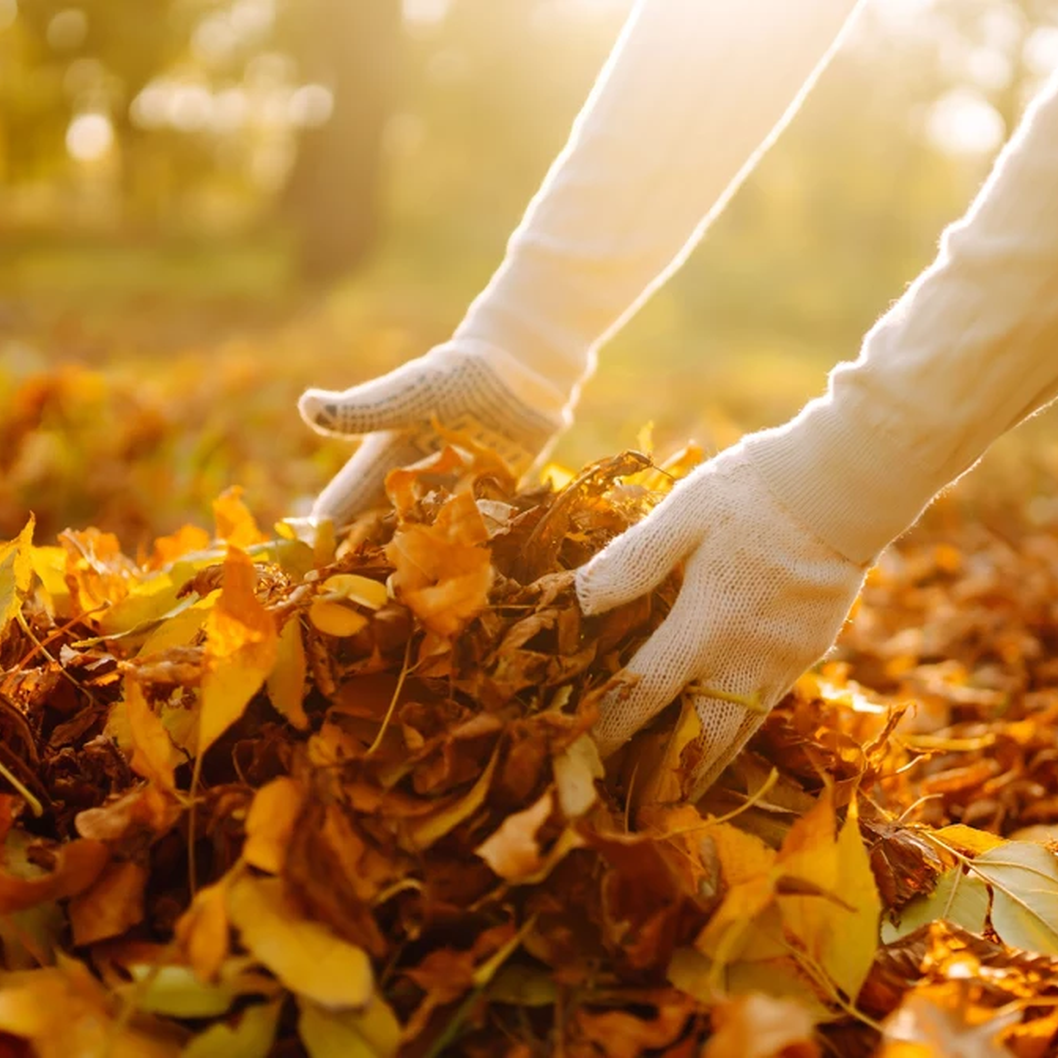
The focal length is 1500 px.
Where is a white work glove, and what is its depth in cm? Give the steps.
Location: (718, 606)
Endpoints: (684, 787), (773, 436)
Span in pixels = √((773 - 684)² + (787 - 436)²) = 362 px
True span ≈ 17.3 cm
Distance = focal length · true span / span in pixels = 1500 · 17.3 / 362 = 71.7 cm
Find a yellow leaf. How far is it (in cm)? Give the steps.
Location: (233, 651)
Endpoints: (203, 751), (246, 553)
Span in pixels = √((246 - 203)² + (751 - 553)²) = 203 px
True span ≈ 8.7 cm
Distance = focal length · true span / span in pixels = 1500 · 8.7 / 203 = 64.3 cm
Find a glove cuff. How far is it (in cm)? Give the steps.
Location: (844, 474)
Endpoints: (775, 427), (913, 521)
Span in pixels = √((913 - 775)² + (521 - 427)²) = 167 px
True span ≈ 8.0 cm
Distance = focal length · true span / span in pixels = 1500 · 8.0 / 167 = 71.9 cm
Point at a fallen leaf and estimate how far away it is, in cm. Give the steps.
Location: (839, 901)
Endpoints: (819, 799), (852, 997)
Span in pixels = √((852 - 819)² + (997 - 799)²) = 201 px
True span ≈ 8.5 cm
Distance = focal length · true span / span in pixels = 1500 · 8.5 / 201 = 63.4 cm
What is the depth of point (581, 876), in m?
0.64
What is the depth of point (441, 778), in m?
0.65
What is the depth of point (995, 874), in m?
0.72
